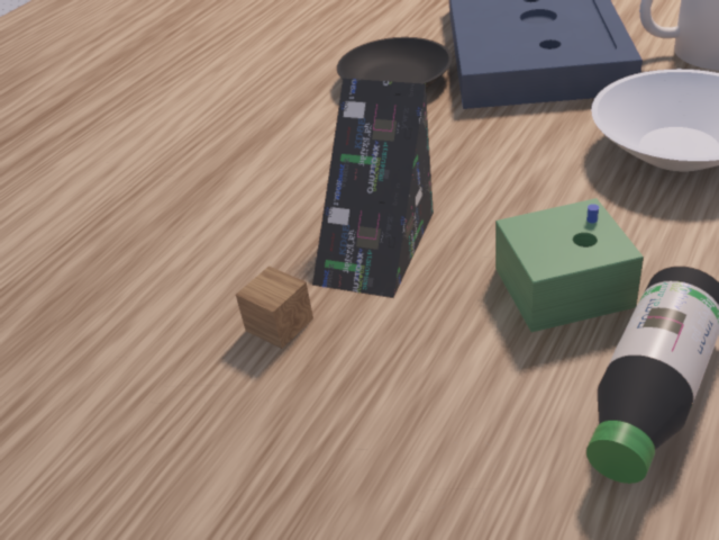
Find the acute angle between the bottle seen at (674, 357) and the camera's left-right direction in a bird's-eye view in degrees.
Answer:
59
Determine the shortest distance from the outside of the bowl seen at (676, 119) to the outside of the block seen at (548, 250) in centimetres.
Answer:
7.3
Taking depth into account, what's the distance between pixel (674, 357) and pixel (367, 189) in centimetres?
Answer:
22.7
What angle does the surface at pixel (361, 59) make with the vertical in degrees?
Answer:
50
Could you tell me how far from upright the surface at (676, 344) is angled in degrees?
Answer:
70
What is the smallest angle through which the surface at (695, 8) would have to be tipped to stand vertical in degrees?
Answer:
0
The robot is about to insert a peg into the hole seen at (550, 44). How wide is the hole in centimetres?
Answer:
1.9
